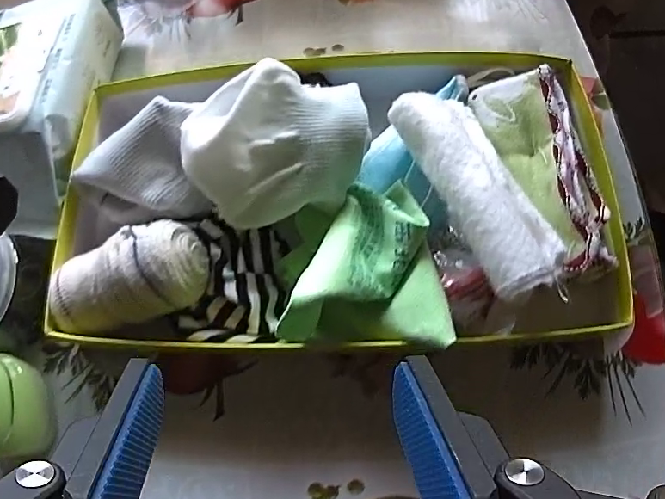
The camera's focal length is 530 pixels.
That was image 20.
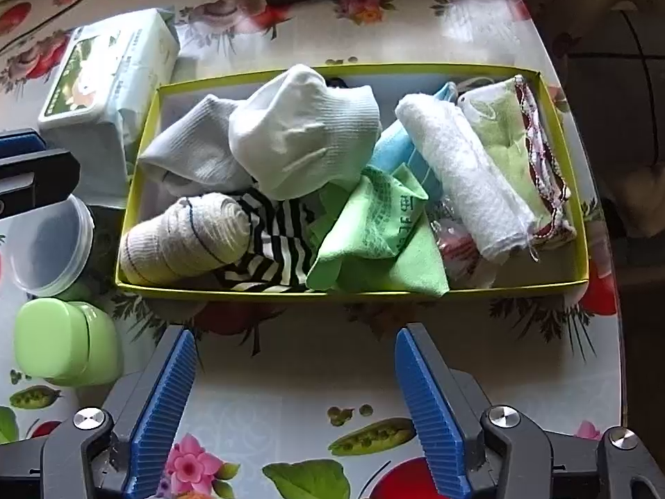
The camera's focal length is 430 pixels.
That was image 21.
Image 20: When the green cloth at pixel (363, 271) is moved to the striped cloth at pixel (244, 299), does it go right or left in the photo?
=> left
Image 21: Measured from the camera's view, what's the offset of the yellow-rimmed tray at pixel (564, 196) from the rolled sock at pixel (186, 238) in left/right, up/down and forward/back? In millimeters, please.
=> 211 millimeters to the right / 23 millimeters up / 20 millimeters back
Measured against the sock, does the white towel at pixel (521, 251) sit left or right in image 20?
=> right
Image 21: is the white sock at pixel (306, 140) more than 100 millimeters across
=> no
